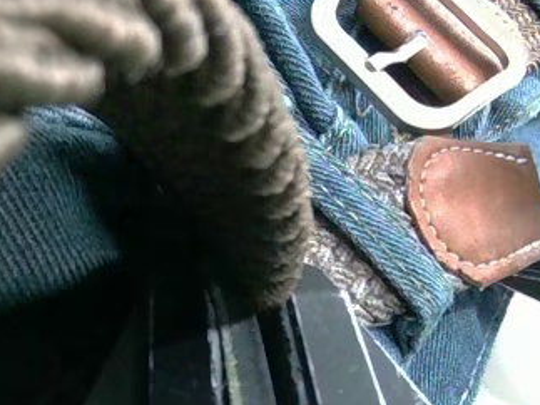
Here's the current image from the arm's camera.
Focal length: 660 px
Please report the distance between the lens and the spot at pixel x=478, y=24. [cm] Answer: 16.4cm.
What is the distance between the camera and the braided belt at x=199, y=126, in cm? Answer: 5.8cm.
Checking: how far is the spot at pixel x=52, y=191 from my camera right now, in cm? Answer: 8.2cm.
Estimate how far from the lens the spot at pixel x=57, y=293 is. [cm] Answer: 8.0cm.
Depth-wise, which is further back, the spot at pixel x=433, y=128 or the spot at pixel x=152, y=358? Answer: The spot at pixel x=433, y=128.
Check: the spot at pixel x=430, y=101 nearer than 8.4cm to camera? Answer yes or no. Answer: No.
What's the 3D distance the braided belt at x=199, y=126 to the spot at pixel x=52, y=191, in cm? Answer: 3.2cm.
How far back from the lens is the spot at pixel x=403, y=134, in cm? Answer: 14.8cm.
